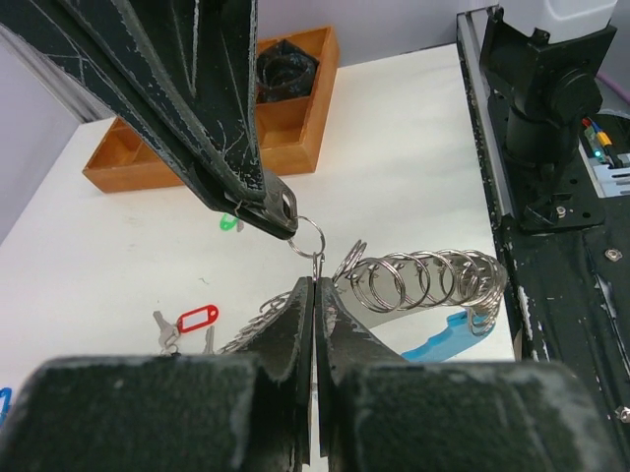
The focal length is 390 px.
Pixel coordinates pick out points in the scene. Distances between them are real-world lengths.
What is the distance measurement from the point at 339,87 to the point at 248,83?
1.551 feet

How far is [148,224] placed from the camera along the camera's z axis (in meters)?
0.52

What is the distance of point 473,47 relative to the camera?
53.1 cm

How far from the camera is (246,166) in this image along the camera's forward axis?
124mm

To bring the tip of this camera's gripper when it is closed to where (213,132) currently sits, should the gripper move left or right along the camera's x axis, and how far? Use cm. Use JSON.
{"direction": "left", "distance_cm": 3.0}

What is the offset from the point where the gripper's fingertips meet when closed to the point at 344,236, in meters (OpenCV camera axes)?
(0.027, -0.018, 0.266)

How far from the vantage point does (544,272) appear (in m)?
0.33

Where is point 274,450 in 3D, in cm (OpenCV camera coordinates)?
(-0.6, 2.8, 5.0)

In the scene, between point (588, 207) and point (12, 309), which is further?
point (12, 309)

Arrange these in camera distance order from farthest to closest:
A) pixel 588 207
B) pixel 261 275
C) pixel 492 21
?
pixel 261 275
pixel 588 207
pixel 492 21

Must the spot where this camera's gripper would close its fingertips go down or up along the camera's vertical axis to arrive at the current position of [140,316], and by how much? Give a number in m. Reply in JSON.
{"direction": "down", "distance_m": 0.072}

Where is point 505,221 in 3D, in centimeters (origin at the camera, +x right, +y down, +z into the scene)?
(17.7, -1.3, 36.6)

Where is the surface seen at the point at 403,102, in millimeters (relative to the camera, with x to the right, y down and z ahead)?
(109, -177, 511)

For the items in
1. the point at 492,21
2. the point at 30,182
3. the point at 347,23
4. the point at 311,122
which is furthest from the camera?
the point at 30,182

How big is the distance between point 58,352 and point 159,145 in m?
0.44

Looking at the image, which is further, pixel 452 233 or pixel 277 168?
pixel 277 168

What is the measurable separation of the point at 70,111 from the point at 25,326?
0.48m

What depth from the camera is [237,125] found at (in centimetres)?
12.7

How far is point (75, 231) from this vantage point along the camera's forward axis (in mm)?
559

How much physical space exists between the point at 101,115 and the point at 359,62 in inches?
21.43

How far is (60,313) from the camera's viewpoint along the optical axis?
1.553ft

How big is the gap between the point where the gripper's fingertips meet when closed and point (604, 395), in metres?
0.25

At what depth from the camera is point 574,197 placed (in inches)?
13.79

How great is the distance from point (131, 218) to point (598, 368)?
55.0 centimetres

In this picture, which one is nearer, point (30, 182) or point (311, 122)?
point (311, 122)

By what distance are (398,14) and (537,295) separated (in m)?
0.48

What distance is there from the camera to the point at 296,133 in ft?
1.72
